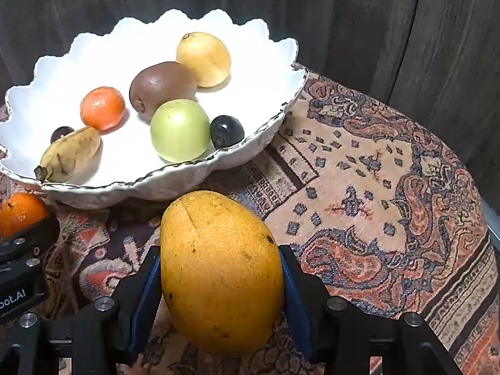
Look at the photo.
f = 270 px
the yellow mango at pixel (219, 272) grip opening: 1.8 inches
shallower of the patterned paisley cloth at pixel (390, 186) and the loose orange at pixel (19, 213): the loose orange
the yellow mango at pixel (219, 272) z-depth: 3.5 inches
